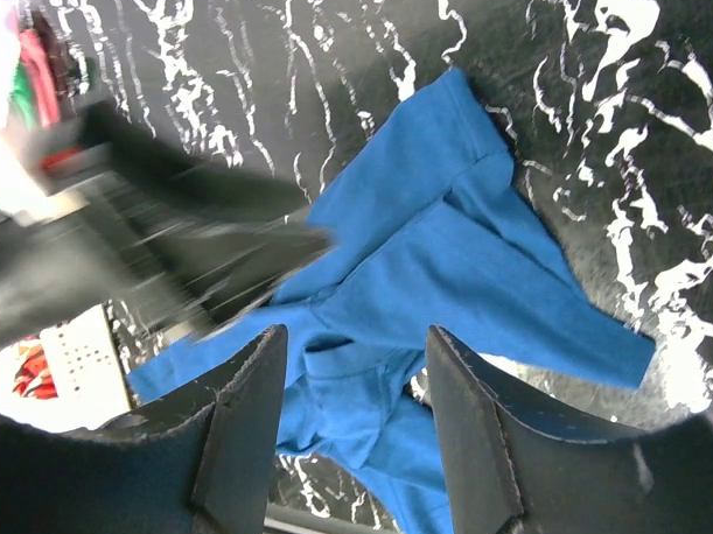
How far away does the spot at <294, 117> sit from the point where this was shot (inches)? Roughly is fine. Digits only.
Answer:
14
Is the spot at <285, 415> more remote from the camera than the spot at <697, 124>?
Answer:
Yes.
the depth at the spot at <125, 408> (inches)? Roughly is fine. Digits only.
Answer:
24
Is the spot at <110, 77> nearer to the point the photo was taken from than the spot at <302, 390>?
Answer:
No.
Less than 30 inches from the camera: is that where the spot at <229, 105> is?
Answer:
Yes.
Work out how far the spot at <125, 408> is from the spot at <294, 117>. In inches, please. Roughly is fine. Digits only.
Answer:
19
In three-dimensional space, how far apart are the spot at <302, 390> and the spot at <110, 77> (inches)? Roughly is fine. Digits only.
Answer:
15
